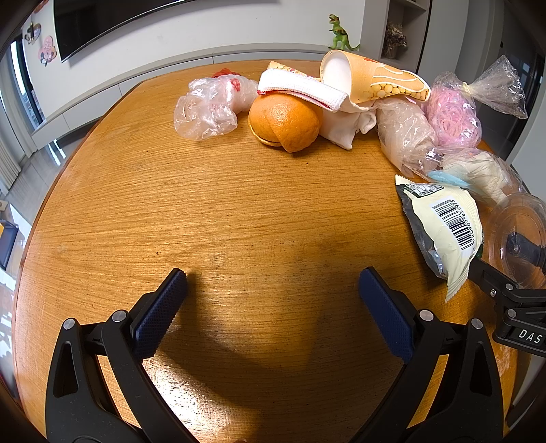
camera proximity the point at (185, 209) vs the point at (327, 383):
point at (327, 383)
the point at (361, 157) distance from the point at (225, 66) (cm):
36.5
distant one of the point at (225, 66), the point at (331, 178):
point at (225, 66)
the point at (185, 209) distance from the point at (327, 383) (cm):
14.4
